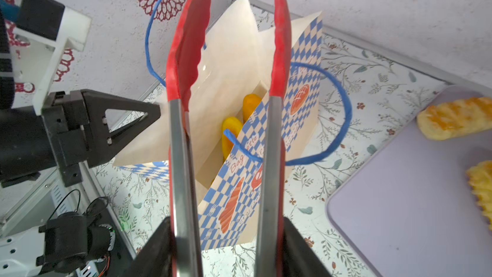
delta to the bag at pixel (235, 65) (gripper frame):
0.7 in to the right, 0.4 in up, 10.3 in forward
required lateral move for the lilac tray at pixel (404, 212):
right
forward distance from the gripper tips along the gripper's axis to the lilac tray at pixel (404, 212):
6.8 in
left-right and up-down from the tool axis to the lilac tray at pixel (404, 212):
12.4 in to the right, 8.3 in down
